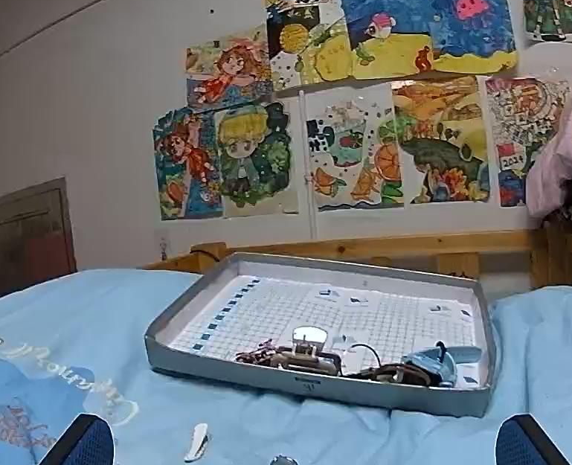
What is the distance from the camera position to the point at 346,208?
1.329 m

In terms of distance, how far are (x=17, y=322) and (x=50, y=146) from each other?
141.5cm

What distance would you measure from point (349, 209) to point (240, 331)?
874 millimetres

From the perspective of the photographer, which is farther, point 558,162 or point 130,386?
point 558,162

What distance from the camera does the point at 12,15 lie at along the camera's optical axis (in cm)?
175.7

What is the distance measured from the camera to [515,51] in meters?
1.119

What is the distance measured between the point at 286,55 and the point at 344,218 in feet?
1.760

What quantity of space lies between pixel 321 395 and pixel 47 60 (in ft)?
6.209

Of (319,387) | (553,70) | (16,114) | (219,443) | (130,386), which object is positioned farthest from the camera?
(16,114)

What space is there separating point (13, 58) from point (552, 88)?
7.065 ft

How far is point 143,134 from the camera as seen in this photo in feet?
5.048

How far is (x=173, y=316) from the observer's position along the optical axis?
509 millimetres

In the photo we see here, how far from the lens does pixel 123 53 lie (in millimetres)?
1544

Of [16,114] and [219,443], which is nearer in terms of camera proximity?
[219,443]

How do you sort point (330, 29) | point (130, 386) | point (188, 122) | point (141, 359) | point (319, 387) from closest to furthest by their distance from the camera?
point (319, 387) → point (130, 386) → point (141, 359) → point (330, 29) → point (188, 122)

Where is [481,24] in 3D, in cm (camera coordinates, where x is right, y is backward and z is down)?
(55.2, -114.3, -61.9)

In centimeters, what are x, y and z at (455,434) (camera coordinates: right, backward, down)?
(12.2, -28.9, 14.2)

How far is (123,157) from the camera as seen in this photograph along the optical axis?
1.577 m

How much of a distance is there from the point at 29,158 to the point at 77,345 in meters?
1.630

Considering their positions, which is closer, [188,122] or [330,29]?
[330,29]

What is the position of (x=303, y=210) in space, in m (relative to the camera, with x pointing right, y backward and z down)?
(0.053, -1.372, -0.067)

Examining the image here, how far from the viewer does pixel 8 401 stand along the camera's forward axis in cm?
35.4

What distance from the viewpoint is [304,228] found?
4.517 feet
